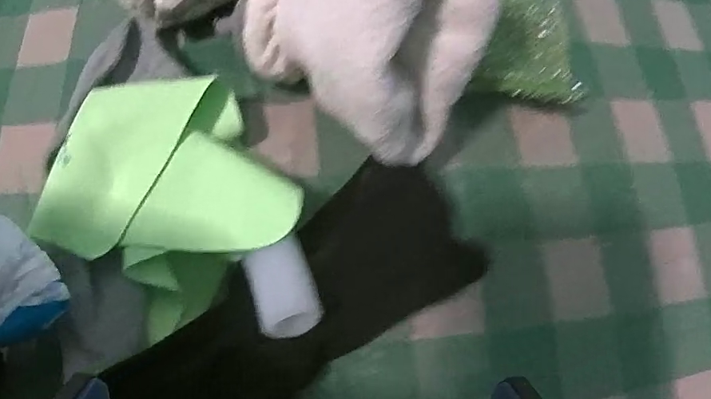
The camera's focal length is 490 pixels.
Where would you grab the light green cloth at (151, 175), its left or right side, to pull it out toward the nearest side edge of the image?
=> Left
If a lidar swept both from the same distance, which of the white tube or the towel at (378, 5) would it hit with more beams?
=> The towel
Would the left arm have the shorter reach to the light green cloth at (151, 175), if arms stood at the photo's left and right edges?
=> Yes
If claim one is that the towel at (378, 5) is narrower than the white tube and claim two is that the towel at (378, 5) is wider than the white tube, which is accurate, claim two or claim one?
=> Claim two
